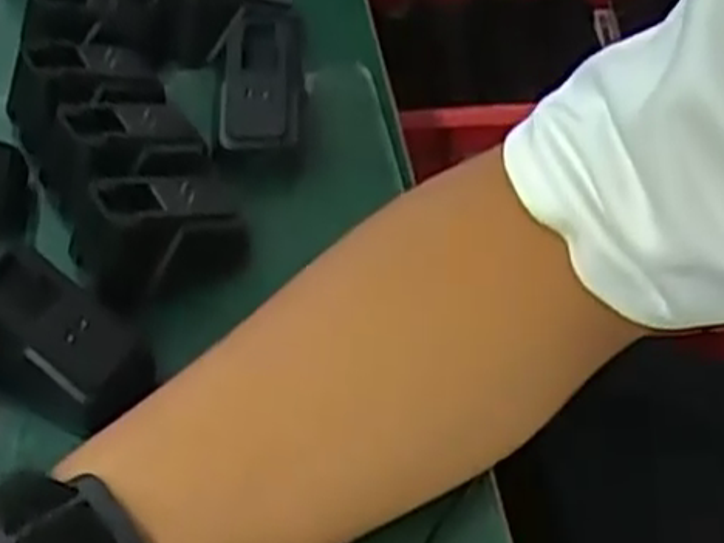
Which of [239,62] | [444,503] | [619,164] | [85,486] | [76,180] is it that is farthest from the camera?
[239,62]

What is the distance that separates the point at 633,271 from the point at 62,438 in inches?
8.39

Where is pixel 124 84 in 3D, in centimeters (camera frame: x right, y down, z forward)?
(-10.5, -8.3, 45.1)

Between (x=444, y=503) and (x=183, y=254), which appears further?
(x=183, y=254)

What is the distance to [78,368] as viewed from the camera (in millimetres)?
360

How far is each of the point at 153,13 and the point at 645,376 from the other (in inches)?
11.81

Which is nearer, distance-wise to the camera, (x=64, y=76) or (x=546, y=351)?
(x=546, y=351)

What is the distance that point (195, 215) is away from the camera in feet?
1.313

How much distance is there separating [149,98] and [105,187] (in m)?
0.074

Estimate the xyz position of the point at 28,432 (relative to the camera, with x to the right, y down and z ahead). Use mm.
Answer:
(-125, 60, 380)

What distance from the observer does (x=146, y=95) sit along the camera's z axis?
1.485 feet

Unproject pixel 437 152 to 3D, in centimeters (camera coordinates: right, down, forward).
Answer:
(5.3, -8.4, 73.1)

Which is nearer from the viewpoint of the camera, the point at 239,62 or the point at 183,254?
the point at 183,254

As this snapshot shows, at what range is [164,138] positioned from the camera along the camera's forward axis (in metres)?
0.433

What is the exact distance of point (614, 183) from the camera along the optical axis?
0.324 meters

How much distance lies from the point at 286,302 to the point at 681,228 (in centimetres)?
12.3

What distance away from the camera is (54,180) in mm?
424

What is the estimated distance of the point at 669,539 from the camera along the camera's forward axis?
19.30 inches

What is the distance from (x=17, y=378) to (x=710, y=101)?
0.246 m

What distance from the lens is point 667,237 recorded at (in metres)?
0.314

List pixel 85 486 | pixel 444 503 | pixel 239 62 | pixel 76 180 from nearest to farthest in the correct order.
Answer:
1. pixel 85 486
2. pixel 444 503
3. pixel 76 180
4. pixel 239 62

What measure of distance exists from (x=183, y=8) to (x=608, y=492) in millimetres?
310

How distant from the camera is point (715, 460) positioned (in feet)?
1.615
